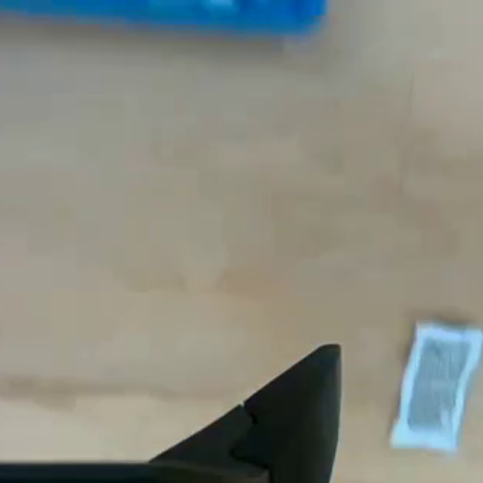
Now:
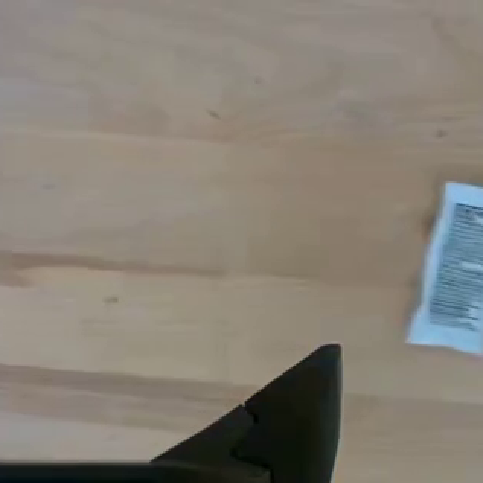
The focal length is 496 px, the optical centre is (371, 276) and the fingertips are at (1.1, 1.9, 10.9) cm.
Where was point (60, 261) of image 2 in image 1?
[99, 390]
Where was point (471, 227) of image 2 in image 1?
[439, 355]
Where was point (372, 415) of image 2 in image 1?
out of view
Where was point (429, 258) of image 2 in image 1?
[406, 379]
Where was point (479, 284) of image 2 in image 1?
[447, 398]
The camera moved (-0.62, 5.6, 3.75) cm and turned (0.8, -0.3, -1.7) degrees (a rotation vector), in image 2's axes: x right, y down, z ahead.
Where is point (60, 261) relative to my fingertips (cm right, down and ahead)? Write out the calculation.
Match in image 1: (99, 390)
Lens distortion: small
With the camera's turn undone = (99, 390) rotated by (-0.8, 0.3, 1.7) degrees = (98, 389)
Parallax in y = 389 - 261 = 128 px
Pixels from centre = 389 - 276 = 113 px
Depth = (focal length * move down - pixels from centre * move ahead) / parallax = (496 * 5.6 - 113 * 3.75) / 128 = (2777.6 - 423.75) / 128 = 2353.85 / 128 = 18.4 cm
Right of the camera ≈ -11.7 cm
Down from the camera ≈ -0.6 cm
Offset = (right, down, depth) - fingertips = (-11.7, -0.6, 18.4) - (1.1, 1.9, 10.9) = (-12.8, -2.5, 7.5) cm
Would the fingertips close on that exact spot? no
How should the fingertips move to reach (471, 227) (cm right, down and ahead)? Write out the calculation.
Match in image 1: (439, 355)
Lens distortion: small
With the camera's turn undone = (439, 355) rotated by (-0.8, 0.3, 1.7) degrees = (439, 364)
Parallax in y = 364 - 227 = 137 px
Pixels from centre = 364 - 276 = 88 px
Depth = (focal length * move down - pixels from centre * move ahead) / parallax = (496 * 5.6 - 88 * 3.75) / 137 = (2777.6 - 330) / 137 = 2447.6 / 137 = 17.9 cm
Right of the camera = (x - centre x) * depth / focal length = (471 - 371) * 17.9 / 496 = 3.6 cm
Down from the camera = (y - centre y) * depth / focal length = (227 - 276) * 17.9 / 496 = -1.8 cm
Offset = (right, down, depth) - fingertips = (3.6, -1.8, 17.9) - (1.1, 1.9, 10.9) = (2.5, -3.7, 7.0) cm
Would the fingertips close on that exact spot? no
